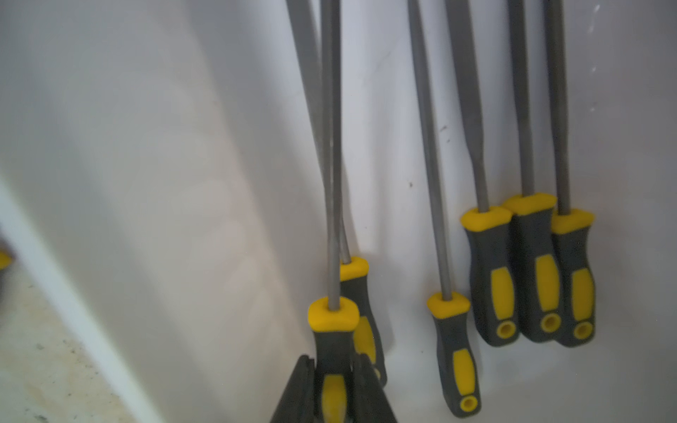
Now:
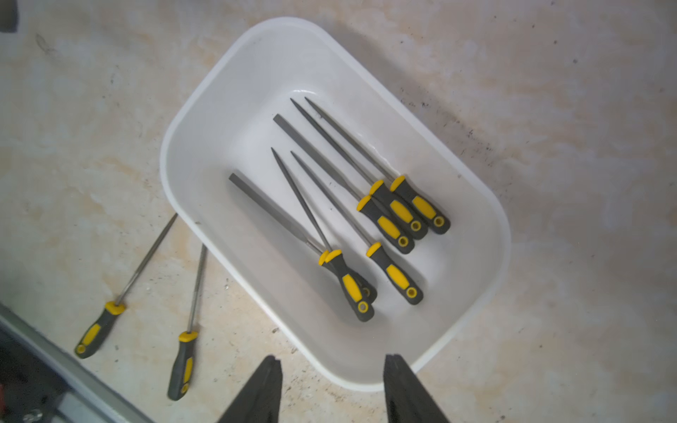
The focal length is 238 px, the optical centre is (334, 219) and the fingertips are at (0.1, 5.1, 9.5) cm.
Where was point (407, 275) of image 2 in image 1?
[476, 375]
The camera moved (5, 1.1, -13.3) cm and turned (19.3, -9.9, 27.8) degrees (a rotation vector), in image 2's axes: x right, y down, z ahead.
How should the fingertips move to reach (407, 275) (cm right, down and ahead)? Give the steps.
Same point in image 1: (476, 375)
Lens distortion: small
Without the rotation = (476, 375) rotated by (-19.3, 9.9, -27.8) degrees = (717, 414)
Disparity in x = 717 - 407 = 310 px
Pixels from centre = 717 - 334 = 383 px
Depth = (focal length * move right - pixels from centre * move ahead) / disparity = (238 * 5 - 383 * (-13.3)) / 310 = (1190 - (-5093.9)) / 310 = 6283.9 / 310 = 20.3 cm
Right of the camera: about 6.2 cm
Down from the camera: about 4.5 cm
From the fingertips = (right, down, depth) - fingertips = (6.2, 4.5, 20.3) - (0.1, 5.1, 9.5) = (6.1, -0.6, 10.8) cm
If I closed now, would that point be between the fingertips? no
